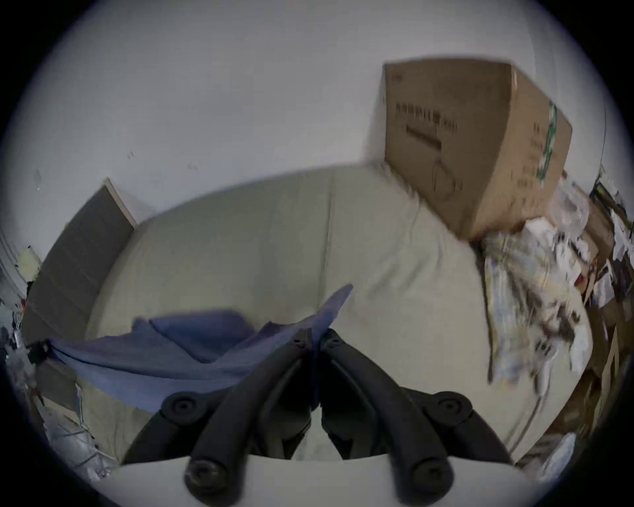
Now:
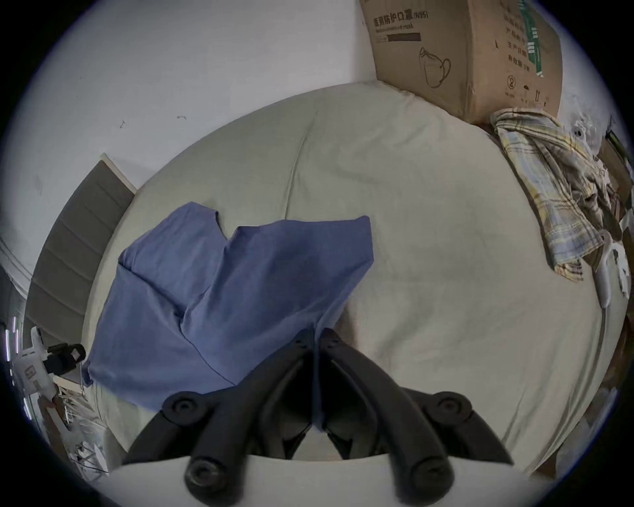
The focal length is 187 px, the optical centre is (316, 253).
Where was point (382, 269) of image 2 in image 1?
hidden
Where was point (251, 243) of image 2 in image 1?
hidden
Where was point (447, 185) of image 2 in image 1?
[429, 336]
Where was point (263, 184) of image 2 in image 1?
[294, 316]
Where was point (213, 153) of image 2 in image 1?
[229, 236]
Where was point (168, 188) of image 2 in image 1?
[181, 260]
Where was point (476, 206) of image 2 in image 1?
[443, 354]
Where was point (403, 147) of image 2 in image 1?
[404, 294]
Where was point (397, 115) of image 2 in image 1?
[404, 241]
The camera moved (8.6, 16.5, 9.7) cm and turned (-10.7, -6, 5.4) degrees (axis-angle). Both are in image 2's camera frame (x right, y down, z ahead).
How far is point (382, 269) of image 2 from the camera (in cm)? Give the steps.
Same point in image 1: hidden, so can't triangulate
Depth ≈ 15.8 cm
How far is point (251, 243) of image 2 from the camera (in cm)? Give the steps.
Same point in image 1: hidden, so can't triangulate
Depth ≈ 20.0 cm
